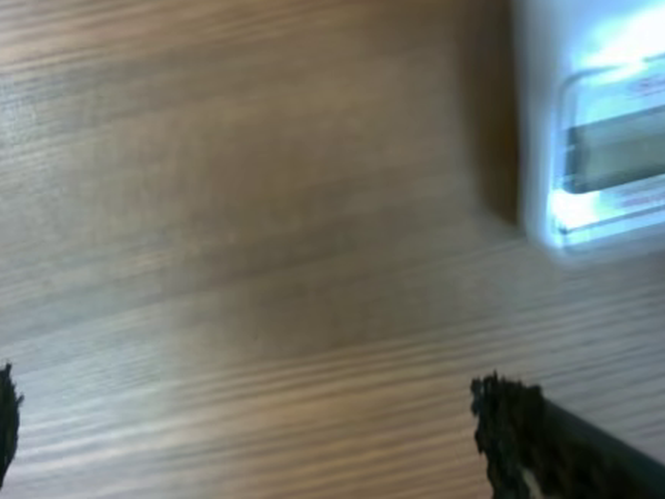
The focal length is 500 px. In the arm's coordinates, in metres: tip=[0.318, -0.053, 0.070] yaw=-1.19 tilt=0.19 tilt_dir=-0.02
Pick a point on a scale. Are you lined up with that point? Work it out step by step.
Scale: pixel (629, 16)
Where the gripper would land: (238, 254)
Gap right in the image ≈ 0.112 m
Gap up in the image ≈ 0.078 m
Image right, in the arm's axes = (cos(yaw), sin(yaw)) = (cos(-1.19), sin(-1.19)) = (0.372, -0.928)
Image up, in the arm's axes = (-sin(yaw), cos(yaw)) = (0.928, 0.372)
Move = gap right · image right + gap up · image up = 0.112 · (0.372, -0.928) + 0.078 · (0.928, 0.372) = (0.114, -0.075) m
Target = tip + move = (0.318, -0.053) + (0.114, -0.075) = (0.432, -0.128) m
Distance to move = √(0.114² + (-0.075)²) = 0.136 m
Lined up (within 0.02 m)? 0.136 ≥ 0.02, so no
